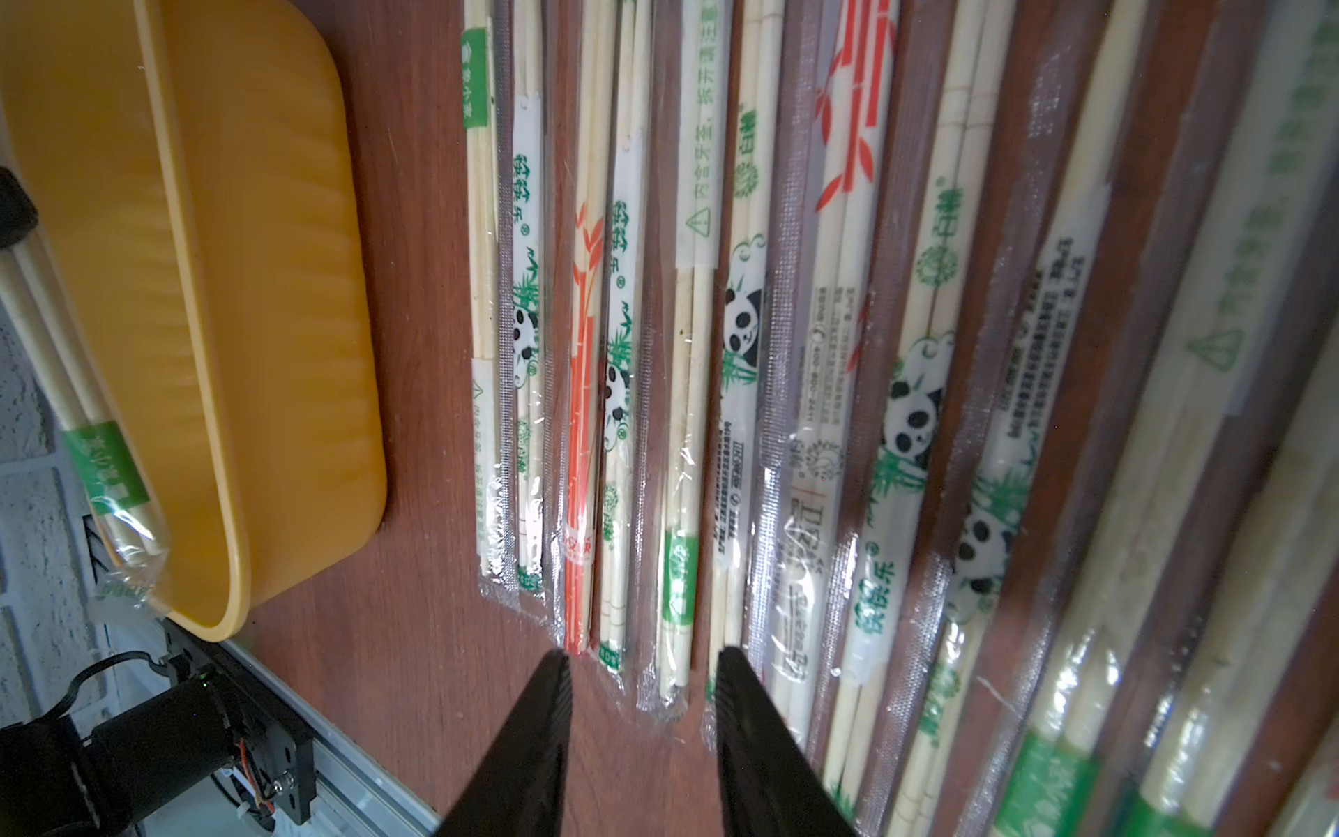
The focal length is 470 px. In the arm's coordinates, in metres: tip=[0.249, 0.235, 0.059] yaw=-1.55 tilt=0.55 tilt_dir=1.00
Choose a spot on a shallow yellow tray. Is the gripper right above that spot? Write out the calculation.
Shallow yellow tray: at (174, 106)
Where the gripper would land: (728, 581)
Gap right in the picture: about -0.140 m
Gap up in the picture: about 0.122 m
Picture right, in the arm's axes = (cos(yaw), sin(yaw)) = (cos(-1.55), sin(-1.55)) = (0.021, -1.000)
Picture up, in the arm's axes = (-sin(yaw), cos(yaw)) = (1.000, 0.021)
Move = gap right * picture right + gap up * picture up = -0.140 * (0.021, -1.000) + 0.122 * (1.000, 0.021) = (0.119, 0.143) m
New position = tip + move = (0.249, 0.235) + (0.119, 0.143) = (0.368, 0.378) m
Distance to move = sqrt(0.119^2 + 0.143^2) = 0.186 m
Lined up (within 0.02 m)? 0.186 >= 0.02, so no
